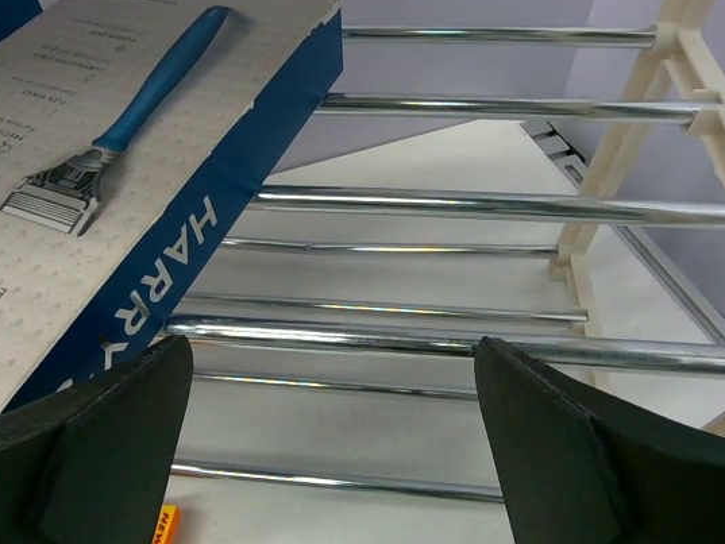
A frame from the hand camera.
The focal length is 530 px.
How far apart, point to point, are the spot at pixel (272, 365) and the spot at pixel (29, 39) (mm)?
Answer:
234 mm.
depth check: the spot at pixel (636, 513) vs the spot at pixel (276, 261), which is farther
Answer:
The spot at pixel (276, 261).
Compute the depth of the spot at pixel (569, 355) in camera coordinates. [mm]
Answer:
160 mm.
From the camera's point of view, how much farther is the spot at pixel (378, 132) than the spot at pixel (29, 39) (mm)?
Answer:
300 mm.
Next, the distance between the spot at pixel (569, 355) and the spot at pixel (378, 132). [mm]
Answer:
373 mm.
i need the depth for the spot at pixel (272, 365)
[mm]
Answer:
360 mm.
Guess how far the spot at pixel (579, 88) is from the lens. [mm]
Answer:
516 mm.
